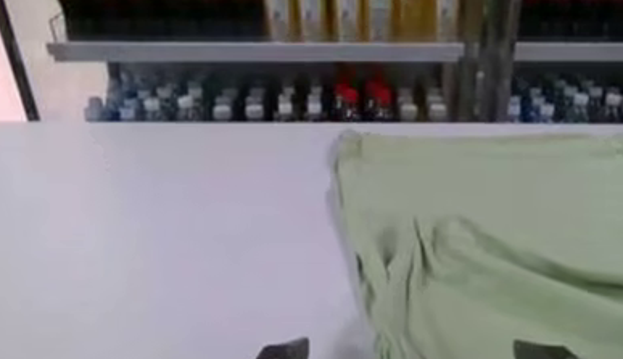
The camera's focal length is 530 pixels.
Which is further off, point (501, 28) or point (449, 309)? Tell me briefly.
Point (501, 28) is deeper.
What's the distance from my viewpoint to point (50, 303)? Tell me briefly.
Close to 30.1 cm.
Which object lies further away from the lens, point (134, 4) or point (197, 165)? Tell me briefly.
Point (134, 4) is further.
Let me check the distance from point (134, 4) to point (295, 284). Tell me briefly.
About 103.7 cm, straight-line.
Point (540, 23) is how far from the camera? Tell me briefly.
It's about 116.2 cm away.
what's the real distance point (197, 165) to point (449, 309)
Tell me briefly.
I get 25.8 cm.
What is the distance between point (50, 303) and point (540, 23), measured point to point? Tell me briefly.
My estimate is 115.8 cm.
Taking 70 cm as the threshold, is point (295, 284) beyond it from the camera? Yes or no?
no
